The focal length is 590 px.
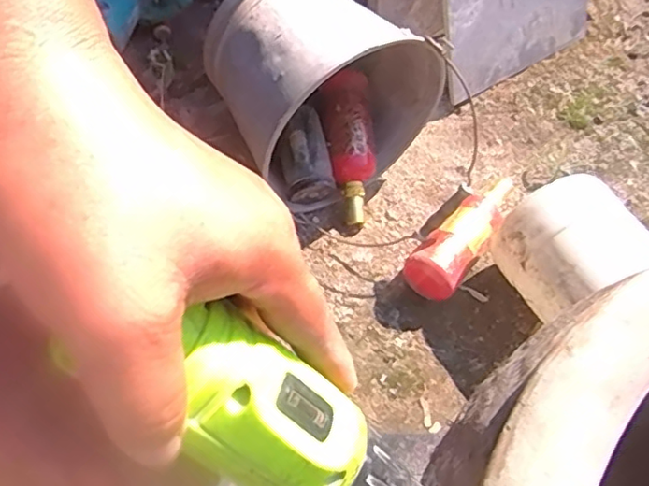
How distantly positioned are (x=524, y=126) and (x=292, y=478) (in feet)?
3.046

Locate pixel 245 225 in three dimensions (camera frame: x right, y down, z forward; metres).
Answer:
(-0.023, -0.005, 0.173)

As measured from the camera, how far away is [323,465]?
209 millimetres

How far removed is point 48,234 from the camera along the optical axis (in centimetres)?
14.3

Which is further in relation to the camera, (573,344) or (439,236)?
(439,236)

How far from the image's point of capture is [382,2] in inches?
39.15

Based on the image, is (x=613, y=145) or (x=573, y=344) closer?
(x=573, y=344)

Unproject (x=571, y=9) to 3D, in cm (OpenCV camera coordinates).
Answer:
(45.2, -42.6, 108.8)

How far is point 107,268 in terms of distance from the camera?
5.72 inches

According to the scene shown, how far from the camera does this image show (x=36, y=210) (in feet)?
0.472

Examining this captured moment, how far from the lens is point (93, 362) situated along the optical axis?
15.0 cm

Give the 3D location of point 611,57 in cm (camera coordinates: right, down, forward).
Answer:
(52.9, -34.3, 109.8)

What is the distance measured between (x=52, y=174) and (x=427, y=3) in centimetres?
103.9

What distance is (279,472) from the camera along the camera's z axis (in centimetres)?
20.6

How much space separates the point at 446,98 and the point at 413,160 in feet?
0.448

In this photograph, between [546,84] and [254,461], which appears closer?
[254,461]

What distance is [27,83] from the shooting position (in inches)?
5.83

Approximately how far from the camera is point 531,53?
1.080 metres

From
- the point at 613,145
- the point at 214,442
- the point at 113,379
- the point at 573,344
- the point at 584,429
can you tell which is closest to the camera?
the point at 113,379

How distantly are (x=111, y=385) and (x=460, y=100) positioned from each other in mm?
996

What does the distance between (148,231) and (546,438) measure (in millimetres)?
225

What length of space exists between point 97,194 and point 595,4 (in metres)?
1.278

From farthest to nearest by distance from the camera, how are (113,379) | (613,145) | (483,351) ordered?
(613,145) → (483,351) → (113,379)
